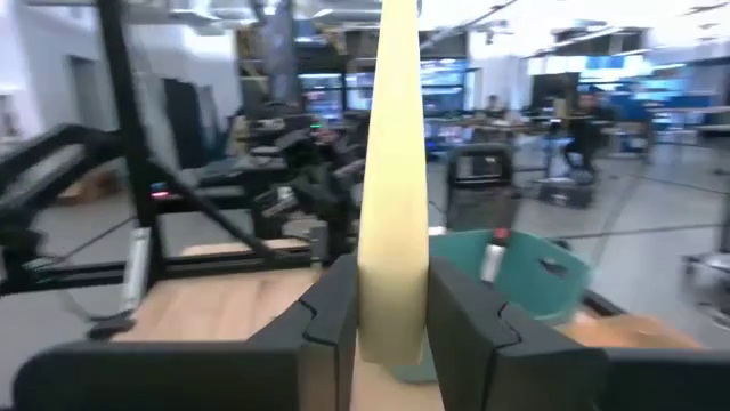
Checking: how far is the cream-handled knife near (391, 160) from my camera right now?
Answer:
About 0.10 metres.
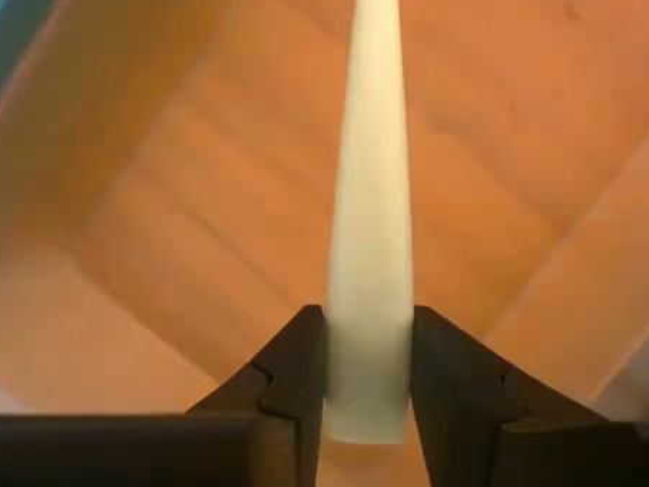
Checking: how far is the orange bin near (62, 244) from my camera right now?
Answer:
About 0.20 metres.
